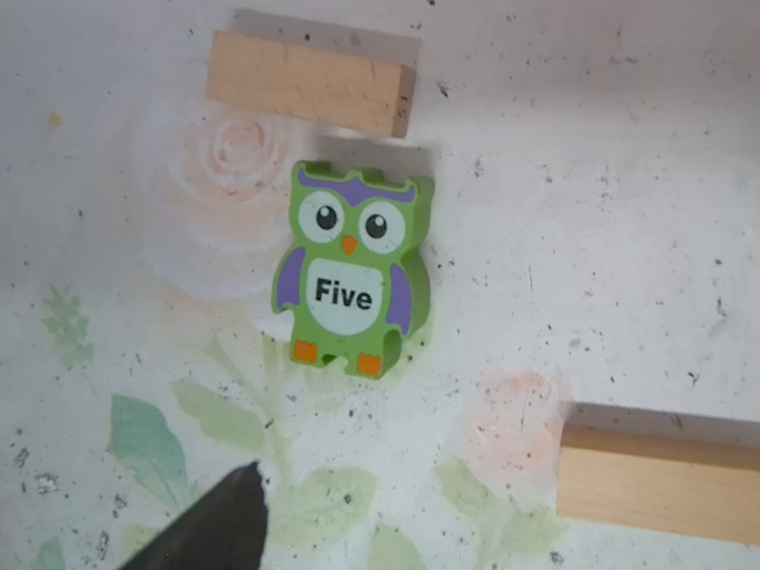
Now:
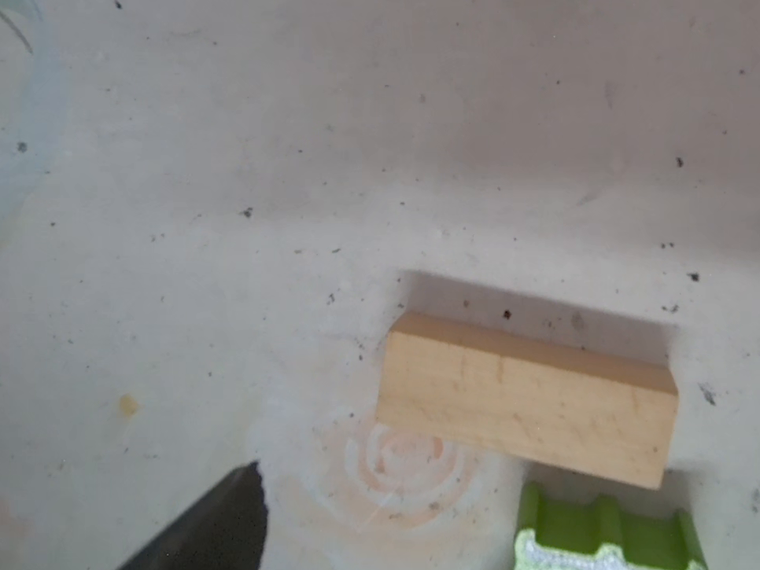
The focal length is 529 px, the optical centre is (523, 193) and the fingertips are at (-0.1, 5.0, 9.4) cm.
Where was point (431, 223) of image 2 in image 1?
out of view
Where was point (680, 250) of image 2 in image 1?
out of view
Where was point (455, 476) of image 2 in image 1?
[273, 160]
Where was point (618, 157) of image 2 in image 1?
out of view
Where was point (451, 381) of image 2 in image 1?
[253, 64]
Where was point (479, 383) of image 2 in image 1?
[272, 64]
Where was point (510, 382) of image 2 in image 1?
[292, 62]
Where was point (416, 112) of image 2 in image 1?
out of view
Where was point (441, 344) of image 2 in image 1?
[248, 38]
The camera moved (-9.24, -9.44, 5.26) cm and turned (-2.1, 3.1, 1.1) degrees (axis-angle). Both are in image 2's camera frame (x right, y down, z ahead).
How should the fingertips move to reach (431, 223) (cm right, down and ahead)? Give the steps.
In image 1: out of view, so can't triangulate
Depth by eye ≈ 14.7 cm
Right of the camera = (x − centre x) × depth / focal length = (431 − 523) × 14.7 / 529 = -2.6 cm
Down from the camera = (y − centre y) × depth / focal length = (223 − 193) × 14.7 / 529 = 0.8 cm
From the fingertips = (right, down, depth) − fingertips = (-2.6, 0.8, 14.7) − (-0.1, 5.0, 9.4) = (-2.5, -4.2, 5.3) cm
Would the fingertips close on that exact spot? no
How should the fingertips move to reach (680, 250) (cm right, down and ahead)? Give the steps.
In image 1: out of view, so can't triangulate
Depth by eye ≈ 14.1 cm
Right of the camera = (x − centre x) × depth / focal length = (680 − 523) × 14.1 / 529 = 4.2 cm
Down from the camera = (y − centre y) × depth / focal length = (250 − 193) × 14.1 / 529 = 1.5 cm
From the fingertips = (right, down, depth) − fingertips = (4.2, 1.5, 14.1) − (-0.1, 5.0, 9.4) = (4.3, -3.5, 4.7) cm
Would the fingertips close on that exact spot? no
